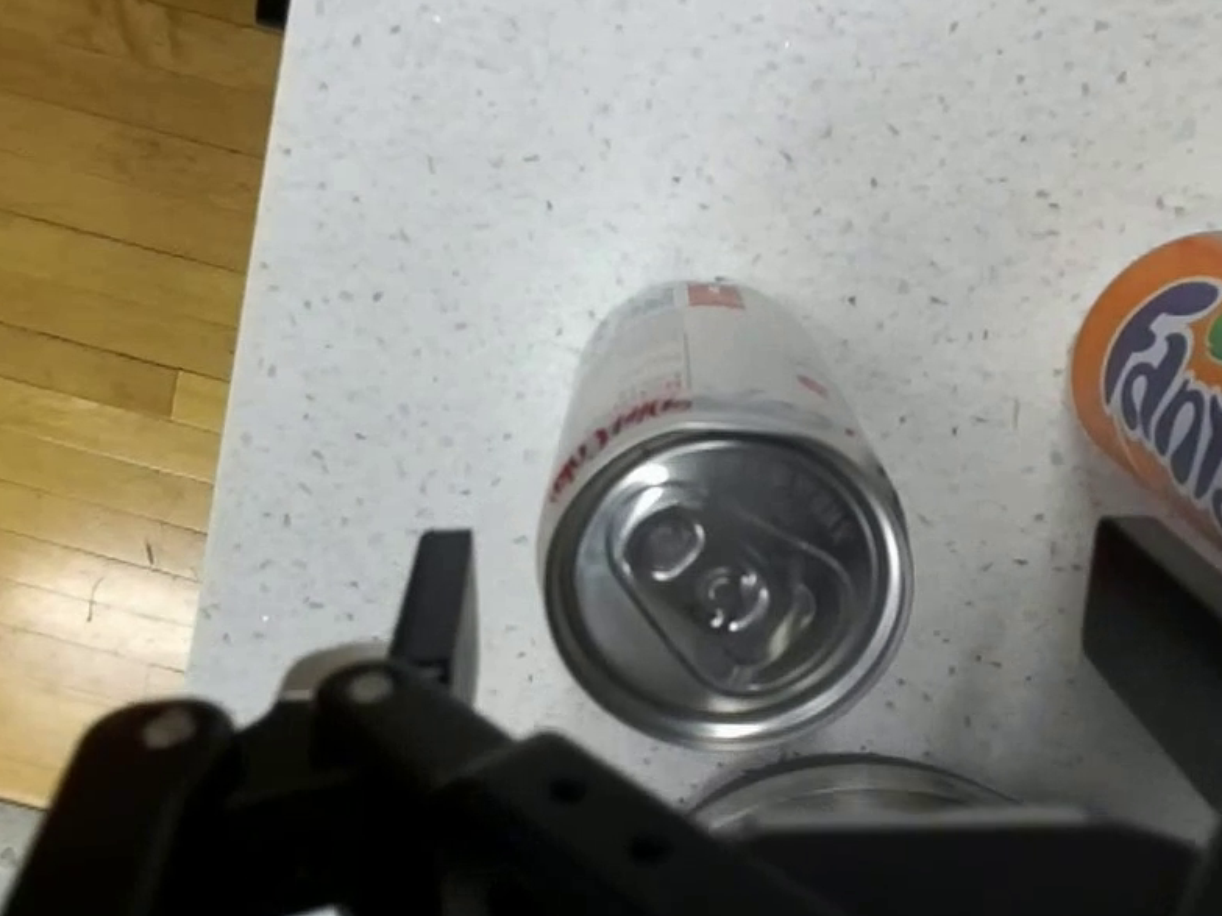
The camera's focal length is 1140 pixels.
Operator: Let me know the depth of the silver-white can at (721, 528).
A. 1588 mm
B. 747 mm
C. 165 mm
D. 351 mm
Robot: C
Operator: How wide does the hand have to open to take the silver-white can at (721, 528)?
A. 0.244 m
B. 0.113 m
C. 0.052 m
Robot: C
